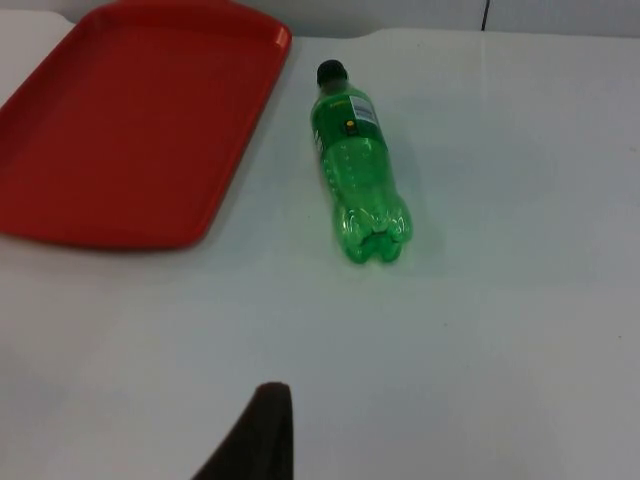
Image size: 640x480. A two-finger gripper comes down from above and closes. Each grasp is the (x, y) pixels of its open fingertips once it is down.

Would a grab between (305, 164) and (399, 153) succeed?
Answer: Yes

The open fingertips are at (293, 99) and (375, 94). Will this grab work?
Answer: No

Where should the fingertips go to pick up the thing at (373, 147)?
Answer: [[305, 152], [391, 140]]

